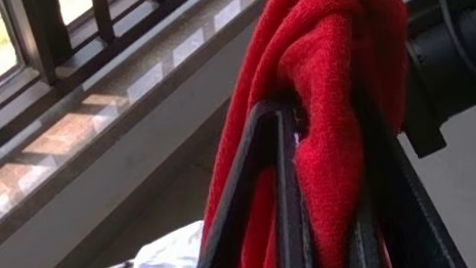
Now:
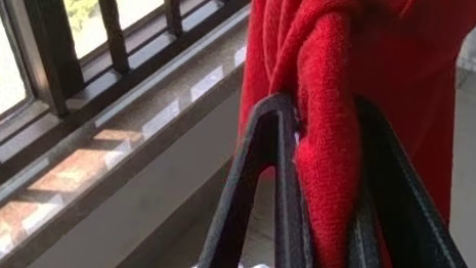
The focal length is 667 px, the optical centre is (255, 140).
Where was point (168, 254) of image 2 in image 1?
[151, 209]
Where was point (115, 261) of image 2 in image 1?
[103, 214]
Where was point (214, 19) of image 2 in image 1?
out of view
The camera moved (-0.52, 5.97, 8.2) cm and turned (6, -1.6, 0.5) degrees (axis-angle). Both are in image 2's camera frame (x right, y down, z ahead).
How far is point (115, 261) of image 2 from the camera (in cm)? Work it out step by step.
Match in image 1: (103, 214)
Lens distortion: small
Without the rotation = (103, 214) rotated by (-6, 1.6, -0.5) degrees = (121, 286)
Parallax in y = 286 - 261 = 25 px
Pixels from centre = 286 - 140 = 146 px
Depth = (focal length × move down - pixels from centre × move ahead) / parallax = (667 × 5.97 - 146 × 8.2) / 25 = (3981.99 - 1197.2) / 25 = 2784.79 / 25 = 111.4 cm
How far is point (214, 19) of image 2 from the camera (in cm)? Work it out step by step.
Match in image 1: out of view, so can't triangulate
Estimated depth ≈ 122.9 cm
